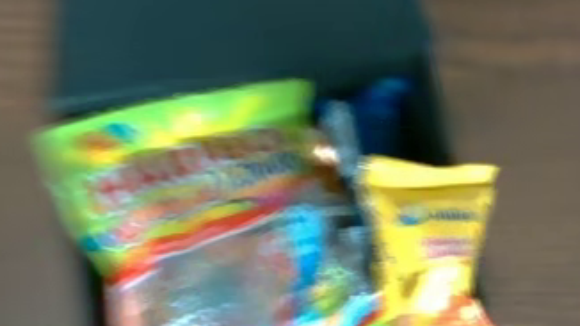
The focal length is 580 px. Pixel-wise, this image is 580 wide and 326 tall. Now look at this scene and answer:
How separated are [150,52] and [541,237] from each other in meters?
0.260

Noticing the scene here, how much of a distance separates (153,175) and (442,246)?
141 mm

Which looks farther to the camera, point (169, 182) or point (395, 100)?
point (395, 100)

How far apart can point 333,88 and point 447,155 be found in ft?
0.241

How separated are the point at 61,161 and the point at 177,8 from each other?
10.9 cm

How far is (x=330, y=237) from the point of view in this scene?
0.283m

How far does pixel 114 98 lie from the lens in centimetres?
28.8

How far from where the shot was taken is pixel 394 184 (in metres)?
0.278

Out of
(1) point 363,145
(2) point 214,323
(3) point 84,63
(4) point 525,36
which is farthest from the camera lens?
(4) point 525,36

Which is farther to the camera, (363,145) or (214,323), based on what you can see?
(363,145)

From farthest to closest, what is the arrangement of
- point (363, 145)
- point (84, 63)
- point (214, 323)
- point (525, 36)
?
point (525, 36), point (363, 145), point (84, 63), point (214, 323)

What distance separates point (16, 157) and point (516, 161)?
1.044ft

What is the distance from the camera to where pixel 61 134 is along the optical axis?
284 mm

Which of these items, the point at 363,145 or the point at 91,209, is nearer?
the point at 91,209

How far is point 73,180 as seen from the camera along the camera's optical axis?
0.927ft

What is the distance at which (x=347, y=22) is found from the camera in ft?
1.042

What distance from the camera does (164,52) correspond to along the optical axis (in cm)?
30.4

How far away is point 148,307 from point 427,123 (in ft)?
0.605

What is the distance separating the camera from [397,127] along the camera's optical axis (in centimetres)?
33.6

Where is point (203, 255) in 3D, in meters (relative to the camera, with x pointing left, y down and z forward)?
(0.042, 0.045, 0.276)

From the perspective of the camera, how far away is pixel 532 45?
39.5 centimetres

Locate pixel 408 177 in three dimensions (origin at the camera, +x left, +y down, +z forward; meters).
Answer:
(-0.054, 0.007, 0.280)

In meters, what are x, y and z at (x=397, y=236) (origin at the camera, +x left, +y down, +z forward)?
(-0.047, 0.033, 0.270)
